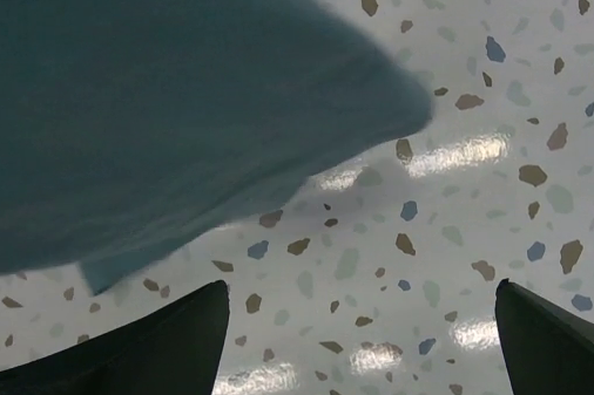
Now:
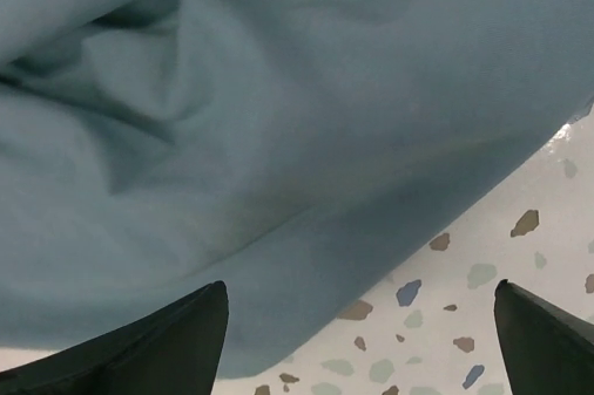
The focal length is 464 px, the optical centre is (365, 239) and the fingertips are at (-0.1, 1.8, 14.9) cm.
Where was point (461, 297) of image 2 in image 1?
[458, 354]
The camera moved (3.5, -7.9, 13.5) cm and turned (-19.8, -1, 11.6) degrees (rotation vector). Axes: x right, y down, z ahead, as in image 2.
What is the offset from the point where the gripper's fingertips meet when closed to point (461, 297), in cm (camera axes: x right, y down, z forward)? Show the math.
Same point in image 1: (458, 354)
Lens distortion: small
Without the rotation = (458, 354) rotated by (19.8, 1, -11.6) degrees = (470, 171)
Disparity in y = 171 − 297 = -126 px
Pixels from centre = 171 − 239 = -68 px
Depth = (focal length × move down − pixels from centre × move ahead) ÷ disparity = (464 × (-7.9) − (-68) × 13.5) ÷ (-126) = (-3665.6 − (-918)) ÷ (-126) = -2747.6 ÷ (-126) = 21.8 cm
Right of the camera = (x − centre x) × depth ÷ focal length = (461 − 365) × 21.8 ÷ 464 = 4.5 cm
Down from the camera = (y − centre y) × depth ÷ focal length = (297 − 239) × 21.8 ÷ 464 = 2.7 cm
Offset = (right, down, depth) − fingertips = (4.5, 2.7, 21.8) − (-0.1, 1.8, 14.9) = (4.6, 0.9, 6.9) cm
Between the fingers? no
